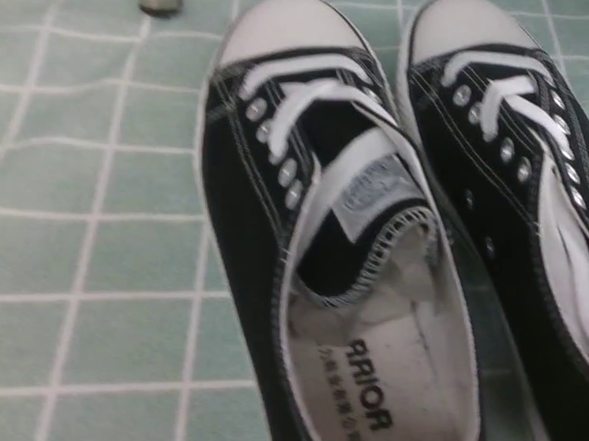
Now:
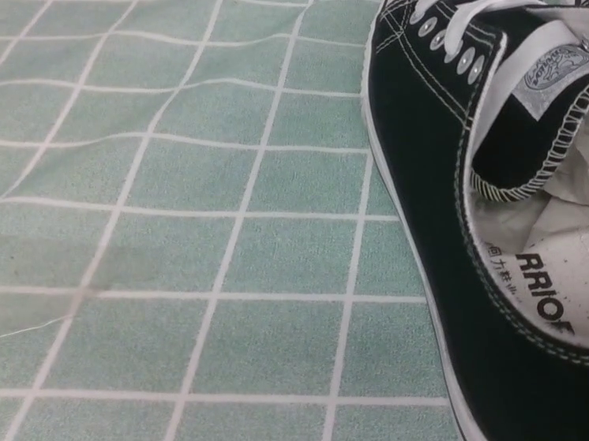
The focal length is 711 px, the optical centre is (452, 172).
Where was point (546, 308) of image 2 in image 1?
[368, 396]
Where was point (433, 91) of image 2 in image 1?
[258, 194]
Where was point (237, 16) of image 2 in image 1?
[64, 54]
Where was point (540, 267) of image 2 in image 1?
[364, 353]
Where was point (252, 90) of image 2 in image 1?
[82, 150]
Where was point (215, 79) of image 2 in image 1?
[41, 137]
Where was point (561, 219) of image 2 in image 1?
[383, 308]
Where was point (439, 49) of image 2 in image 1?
[265, 143]
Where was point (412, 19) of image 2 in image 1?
[242, 93]
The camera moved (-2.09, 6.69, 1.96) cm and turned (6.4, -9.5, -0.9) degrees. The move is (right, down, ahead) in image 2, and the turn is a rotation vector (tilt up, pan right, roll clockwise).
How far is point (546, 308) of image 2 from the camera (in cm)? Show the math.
Match in image 1: (368, 396)
Lens distortion: small
With the camera's turn undone = (368, 396) rotated by (-6.4, 9.5, 0.9) degrees = (481, 485)
Disparity in y = 485 - 308 = 177 px
Pixels from centre = 485 - 172 = 313 px
Depth = (focal length * move down - pixels from centre * move ahead) / disparity = (711 * 6.69 - 313 * 1.96) / 177 = (4756.59 - 613.48) / 177 = 4143.11 / 177 = 23.4 cm
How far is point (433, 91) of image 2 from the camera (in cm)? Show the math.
Match in image 1: (258, 194)
Lens distortion: small
With the camera's turn undone = (258, 194) rotated by (-6.4, 9.5, 0.9) degrees = (378, 270)
Disparity in y = 270 - 91 = 179 px
Pixels from centre = 270 - 172 = 98 px
Depth = (focal length * move down - pixels from centre * move ahead) / disparity = (711 * 6.69 - 98 * 1.96) / 179 = (4756.59 - 192.08) / 179 = 4564.51 / 179 = 25.5 cm
